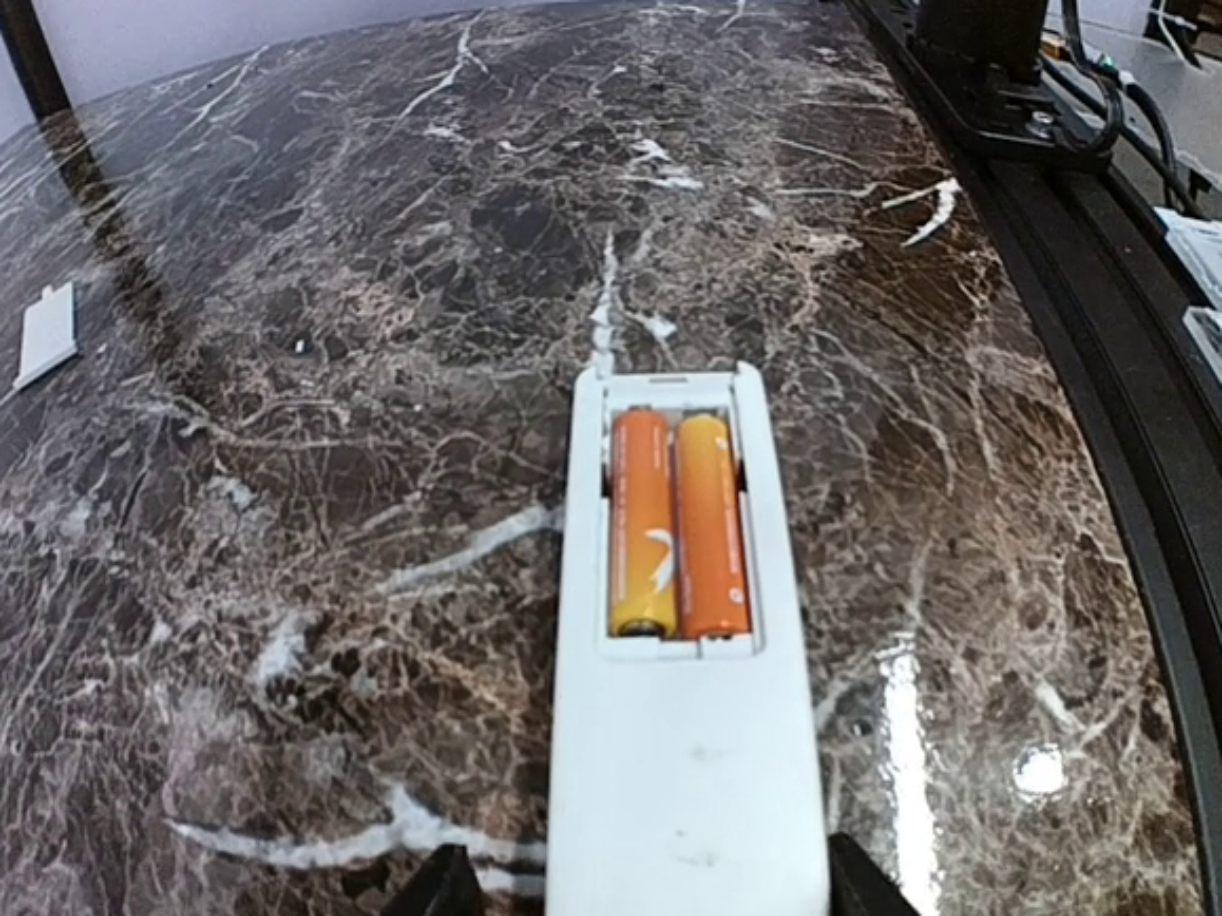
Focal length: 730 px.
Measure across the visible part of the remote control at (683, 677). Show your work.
Real span: about 3.5 cm
Edge pixels: (556, 677), (807, 677)
Span in the image = 807 - 556 = 251 px
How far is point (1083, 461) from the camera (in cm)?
14.2
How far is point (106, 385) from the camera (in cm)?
17.9
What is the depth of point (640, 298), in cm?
18.3
